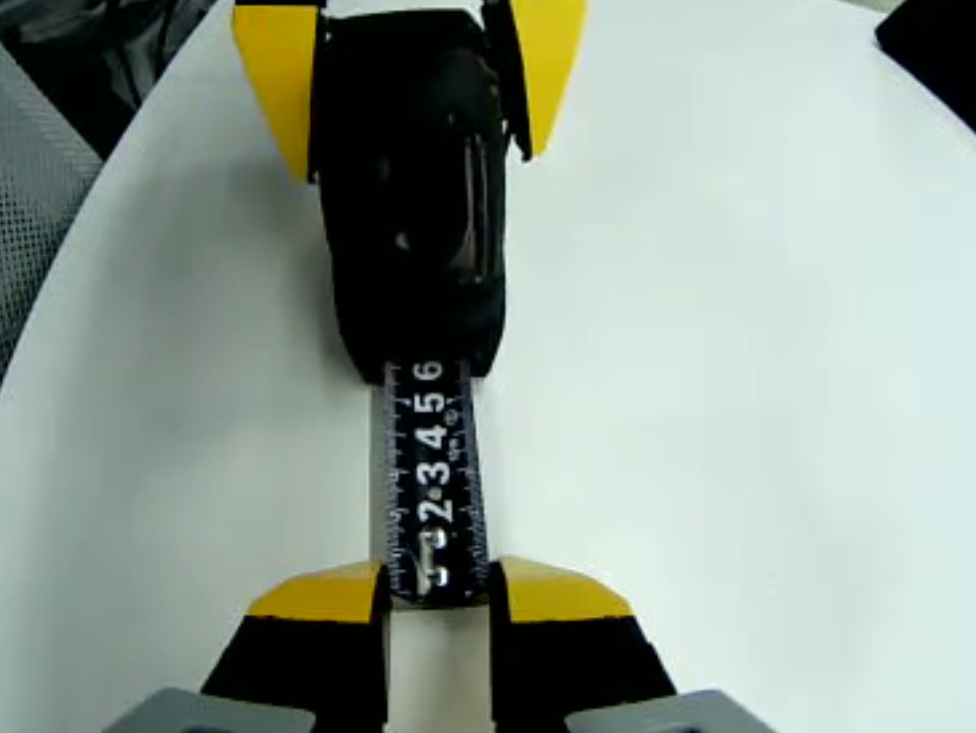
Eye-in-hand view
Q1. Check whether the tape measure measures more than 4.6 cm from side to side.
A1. no

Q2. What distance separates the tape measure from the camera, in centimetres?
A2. 12.1 cm

